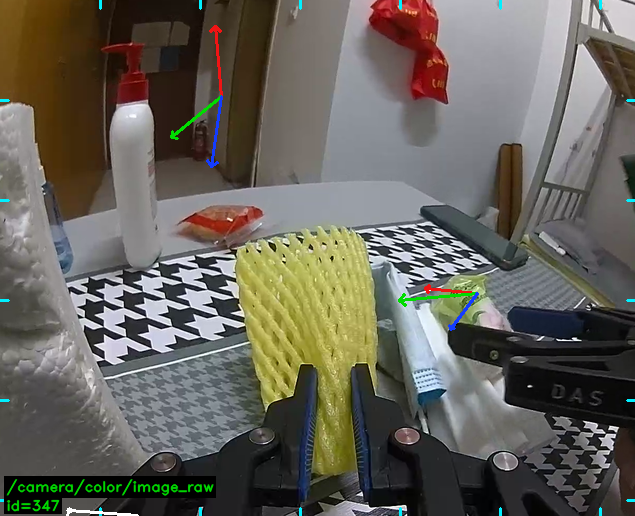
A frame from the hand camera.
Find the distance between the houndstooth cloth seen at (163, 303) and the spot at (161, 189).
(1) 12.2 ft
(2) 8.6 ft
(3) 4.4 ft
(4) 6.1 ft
(2) 8.6 ft

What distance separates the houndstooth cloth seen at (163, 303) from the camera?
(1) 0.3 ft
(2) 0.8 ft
(2) 0.8 ft

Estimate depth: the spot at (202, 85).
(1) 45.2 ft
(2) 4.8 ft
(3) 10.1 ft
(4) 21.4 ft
(3) 10.1 ft

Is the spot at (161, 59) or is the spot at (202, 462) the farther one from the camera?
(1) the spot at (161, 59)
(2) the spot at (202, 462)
(1) the spot at (161, 59)

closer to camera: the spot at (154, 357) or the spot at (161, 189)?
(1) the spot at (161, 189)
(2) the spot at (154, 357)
(2) the spot at (154, 357)

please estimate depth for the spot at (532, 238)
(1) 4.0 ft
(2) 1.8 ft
(1) 4.0 ft

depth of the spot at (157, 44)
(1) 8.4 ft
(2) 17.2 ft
(1) 8.4 ft

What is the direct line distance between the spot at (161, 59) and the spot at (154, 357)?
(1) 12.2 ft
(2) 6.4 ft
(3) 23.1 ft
(1) 12.2 ft

